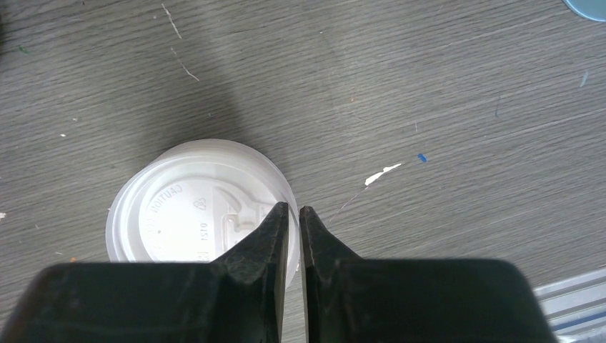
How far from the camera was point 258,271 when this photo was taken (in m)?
0.07

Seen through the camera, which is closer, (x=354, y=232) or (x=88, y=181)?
(x=88, y=181)

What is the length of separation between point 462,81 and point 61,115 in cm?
22.8

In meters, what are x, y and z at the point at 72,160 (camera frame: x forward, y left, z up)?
(0.172, 0.127, 0.008)

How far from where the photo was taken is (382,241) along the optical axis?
0.744 feet

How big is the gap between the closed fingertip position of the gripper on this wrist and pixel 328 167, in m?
0.06

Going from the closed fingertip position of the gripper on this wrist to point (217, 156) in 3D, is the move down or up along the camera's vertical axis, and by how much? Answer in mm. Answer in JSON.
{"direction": "up", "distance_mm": 27}

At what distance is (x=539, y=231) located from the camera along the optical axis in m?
0.25

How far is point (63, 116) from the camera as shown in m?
0.16

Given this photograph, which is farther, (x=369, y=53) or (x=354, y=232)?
(x=354, y=232)

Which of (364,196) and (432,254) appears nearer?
(364,196)

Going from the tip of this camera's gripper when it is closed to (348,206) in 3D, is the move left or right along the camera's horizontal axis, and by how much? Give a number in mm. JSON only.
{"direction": "right", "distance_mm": 36}

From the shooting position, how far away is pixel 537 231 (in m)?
0.25

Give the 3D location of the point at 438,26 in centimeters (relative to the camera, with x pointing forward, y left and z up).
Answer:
(17.2, -7.8, 8.3)

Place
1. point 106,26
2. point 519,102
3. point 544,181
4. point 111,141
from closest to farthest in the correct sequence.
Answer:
1. point 106,26
2. point 111,141
3. point 519,102
4. point 544,181

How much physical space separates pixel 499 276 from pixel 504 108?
8.07 inches

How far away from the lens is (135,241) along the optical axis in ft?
0.51

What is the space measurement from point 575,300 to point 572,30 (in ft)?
0.82

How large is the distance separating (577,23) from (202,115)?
22.6cm

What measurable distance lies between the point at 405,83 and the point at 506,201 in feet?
0.42

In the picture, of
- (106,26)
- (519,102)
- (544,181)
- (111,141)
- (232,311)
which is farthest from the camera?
(544,181)

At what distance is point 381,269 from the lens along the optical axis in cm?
3.4

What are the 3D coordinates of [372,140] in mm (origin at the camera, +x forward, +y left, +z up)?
(193, -46, 22)

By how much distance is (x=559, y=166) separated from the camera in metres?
0.22

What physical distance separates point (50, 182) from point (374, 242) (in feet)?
0.68

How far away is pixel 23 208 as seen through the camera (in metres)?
0.18

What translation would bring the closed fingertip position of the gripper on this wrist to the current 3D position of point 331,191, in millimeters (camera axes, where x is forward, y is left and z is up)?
(54, -24, 7)
